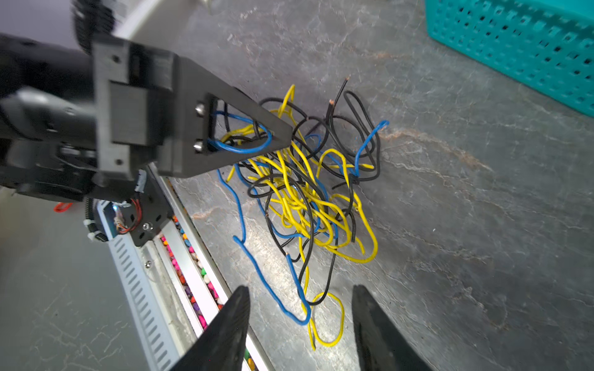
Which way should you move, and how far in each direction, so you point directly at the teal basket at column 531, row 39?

7.9 in to the right, 4.2 in up.

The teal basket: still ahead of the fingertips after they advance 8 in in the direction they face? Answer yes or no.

No.

